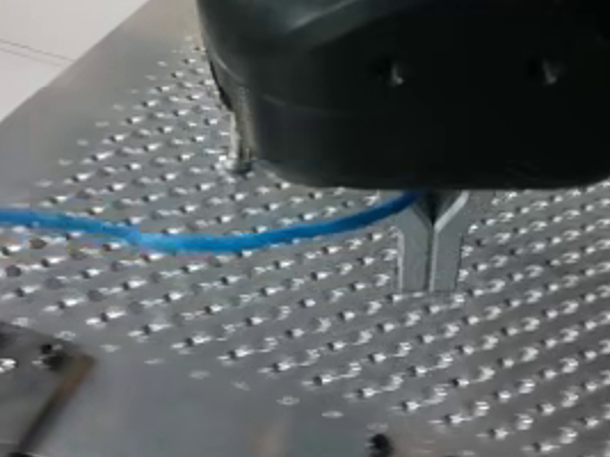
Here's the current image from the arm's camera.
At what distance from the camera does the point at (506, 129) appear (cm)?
It's 8.5 centimeters away.
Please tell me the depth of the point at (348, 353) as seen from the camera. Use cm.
Estimated at 32.0 centimeters.
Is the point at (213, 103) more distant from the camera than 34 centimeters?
yes
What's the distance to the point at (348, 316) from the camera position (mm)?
The camera is 338 millimeters from the point at (348, 316).
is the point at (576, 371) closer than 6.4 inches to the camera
no
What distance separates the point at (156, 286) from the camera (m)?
The depth is 0.338 meters.
